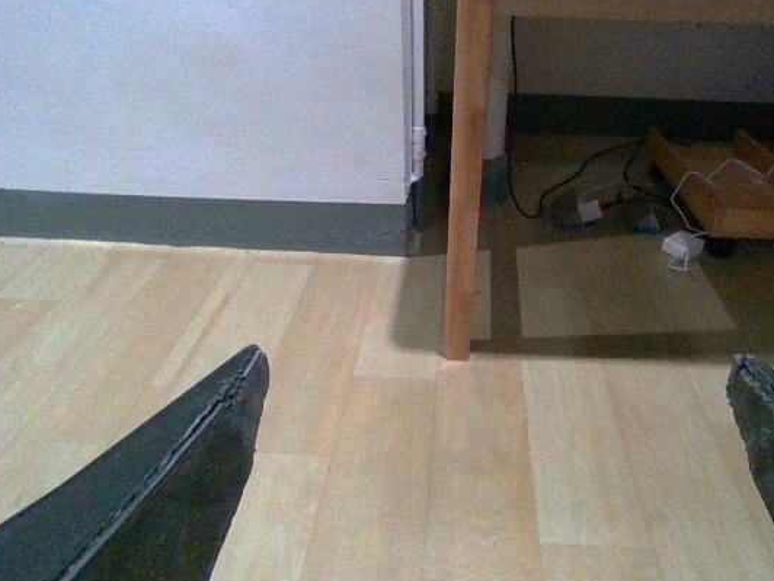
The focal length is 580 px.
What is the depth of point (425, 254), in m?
1.107
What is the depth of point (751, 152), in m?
1.272
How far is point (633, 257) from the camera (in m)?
1.117
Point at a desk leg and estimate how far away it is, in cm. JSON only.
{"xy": [457, 252], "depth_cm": 72.0}
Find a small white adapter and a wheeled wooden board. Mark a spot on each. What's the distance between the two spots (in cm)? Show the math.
Small white adapter: pixel (681, 245), depth ≈ 109.9 cm
Wheeled wooden board: pixel (742, 206), depth ≈ 110.3 cm
Gap across the image ≈ 14.1 cm
Depth gap = 110.3 − 109.9 = 0.4 cm
Straight-line distance = √(gap across the image² + depth gap²) = √(14.1² + 0.4²) = 14.1 cm
